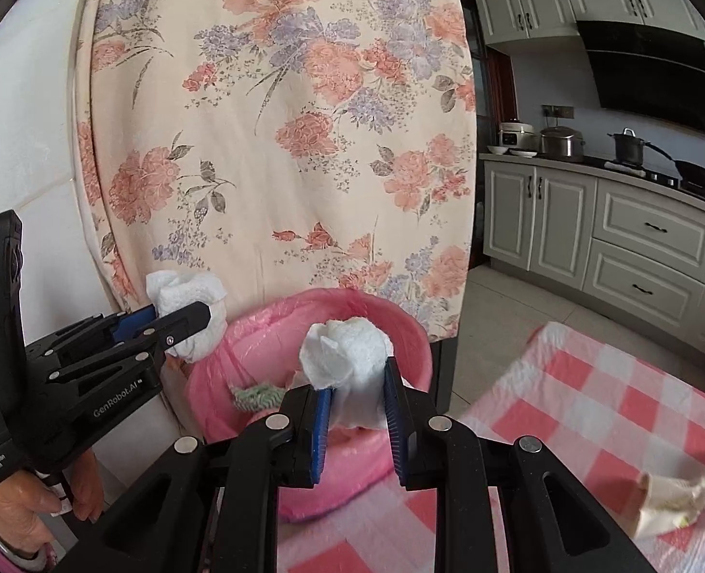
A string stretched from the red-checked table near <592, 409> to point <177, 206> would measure 54.0 centimetres.
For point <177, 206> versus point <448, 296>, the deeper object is point <448, 296>.
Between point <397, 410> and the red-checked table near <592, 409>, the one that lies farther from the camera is the red-checked table near <592, 409>.
